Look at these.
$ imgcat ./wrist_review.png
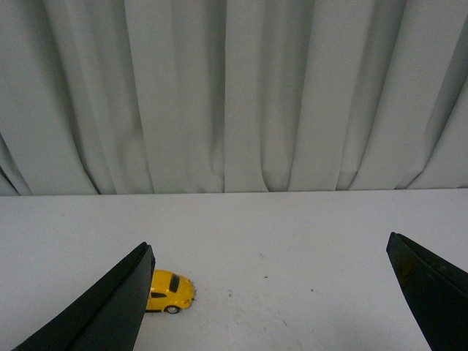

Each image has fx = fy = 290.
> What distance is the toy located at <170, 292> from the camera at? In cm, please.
32.6 centimetres
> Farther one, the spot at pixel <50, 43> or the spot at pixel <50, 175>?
the spot at pixel <50, 175>
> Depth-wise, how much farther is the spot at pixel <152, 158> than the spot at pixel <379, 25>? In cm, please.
10.3 centimetres
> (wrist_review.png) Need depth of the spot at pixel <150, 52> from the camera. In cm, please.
38.6 centimetres
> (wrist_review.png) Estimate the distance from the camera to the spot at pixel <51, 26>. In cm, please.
38.3 centimetres
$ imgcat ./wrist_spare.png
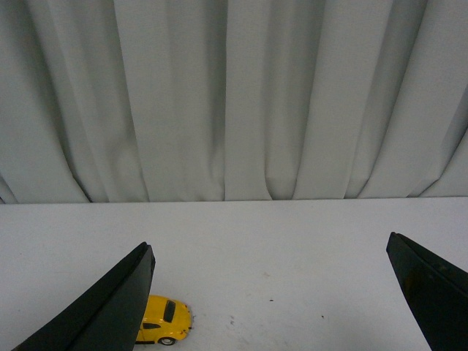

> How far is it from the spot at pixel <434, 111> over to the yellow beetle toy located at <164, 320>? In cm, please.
46.9 centimetres
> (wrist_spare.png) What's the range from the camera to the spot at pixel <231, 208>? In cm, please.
55.3 centimetres
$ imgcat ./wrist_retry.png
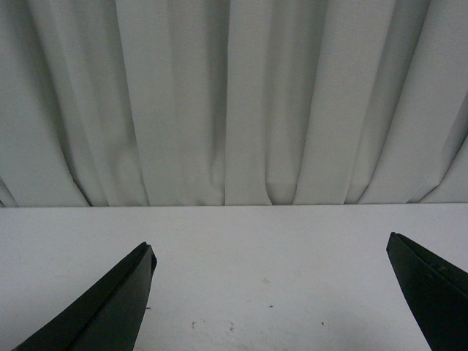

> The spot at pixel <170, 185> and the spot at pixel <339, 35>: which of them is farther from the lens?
the spot at pixel <170, 185>
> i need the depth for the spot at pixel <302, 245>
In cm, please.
47.5 centimetres
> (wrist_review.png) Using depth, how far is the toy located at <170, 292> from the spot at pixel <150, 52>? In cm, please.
30.4 centimetres
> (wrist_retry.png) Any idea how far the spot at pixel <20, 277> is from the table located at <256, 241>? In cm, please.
36.2 centimetres
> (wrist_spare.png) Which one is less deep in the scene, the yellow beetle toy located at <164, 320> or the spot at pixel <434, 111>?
the yellow beetle toy located at <164, 320>
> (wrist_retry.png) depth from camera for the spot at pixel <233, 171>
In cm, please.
50.3 centimetres
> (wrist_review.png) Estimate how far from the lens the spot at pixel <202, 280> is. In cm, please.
41.1 centimetres
